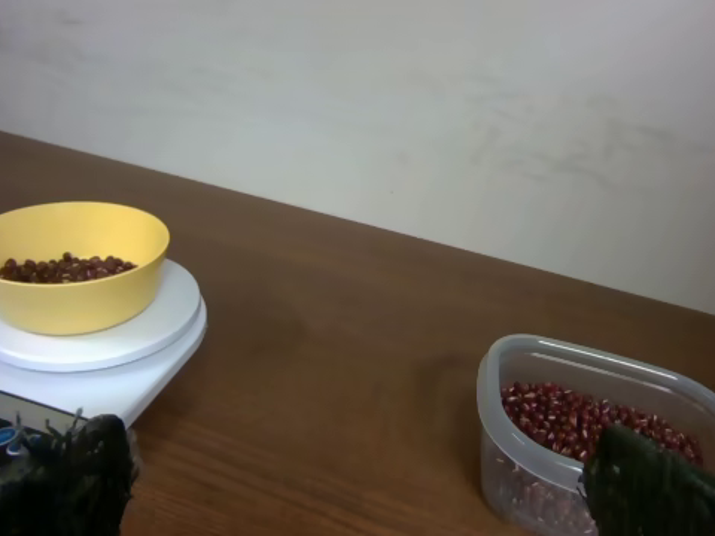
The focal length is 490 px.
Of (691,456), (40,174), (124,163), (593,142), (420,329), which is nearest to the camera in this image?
(691,456)

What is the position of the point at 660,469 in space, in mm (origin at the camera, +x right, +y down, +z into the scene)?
(47, 31, 74)

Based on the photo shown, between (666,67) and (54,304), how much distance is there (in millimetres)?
586

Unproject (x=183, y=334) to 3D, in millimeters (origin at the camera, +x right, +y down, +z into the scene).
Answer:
(-123, 47, 344)

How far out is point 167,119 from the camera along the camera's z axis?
64.5cm

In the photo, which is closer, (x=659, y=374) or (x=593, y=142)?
(x=659, y=374)

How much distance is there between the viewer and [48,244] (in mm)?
359

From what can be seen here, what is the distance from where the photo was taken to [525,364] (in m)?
0.326

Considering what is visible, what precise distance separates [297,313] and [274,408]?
0.390 feet

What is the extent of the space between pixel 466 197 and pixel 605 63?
0.204 meters

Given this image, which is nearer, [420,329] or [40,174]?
[420,329]

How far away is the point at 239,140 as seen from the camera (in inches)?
24.96

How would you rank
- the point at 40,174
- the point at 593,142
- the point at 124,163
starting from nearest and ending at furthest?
the point at 593,142
the point at 40,174
the point at 124,163

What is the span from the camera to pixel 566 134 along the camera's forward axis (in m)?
0.540

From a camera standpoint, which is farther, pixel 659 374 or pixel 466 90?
pixel 466 90

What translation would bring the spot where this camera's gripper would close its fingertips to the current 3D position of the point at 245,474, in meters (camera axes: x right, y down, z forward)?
(-0.068, 0.087, 0.191)

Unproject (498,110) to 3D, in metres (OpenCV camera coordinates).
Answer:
(0.161, -0.179, 0.546)

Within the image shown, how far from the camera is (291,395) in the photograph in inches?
13.71

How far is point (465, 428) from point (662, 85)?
420 millimetres

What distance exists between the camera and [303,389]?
356 millimetres

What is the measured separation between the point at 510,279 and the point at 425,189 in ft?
0.495

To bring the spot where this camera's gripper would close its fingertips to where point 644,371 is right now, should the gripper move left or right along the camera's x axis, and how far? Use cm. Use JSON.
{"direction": "right", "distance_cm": 19.1}

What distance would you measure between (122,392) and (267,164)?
0.405 meters

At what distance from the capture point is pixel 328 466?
0.984ft

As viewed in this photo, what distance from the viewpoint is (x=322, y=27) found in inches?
21.71

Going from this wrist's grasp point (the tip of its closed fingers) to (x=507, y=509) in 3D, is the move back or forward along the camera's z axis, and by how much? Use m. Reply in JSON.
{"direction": "forward", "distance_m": 0.184}

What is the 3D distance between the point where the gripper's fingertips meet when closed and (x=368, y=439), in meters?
0.242
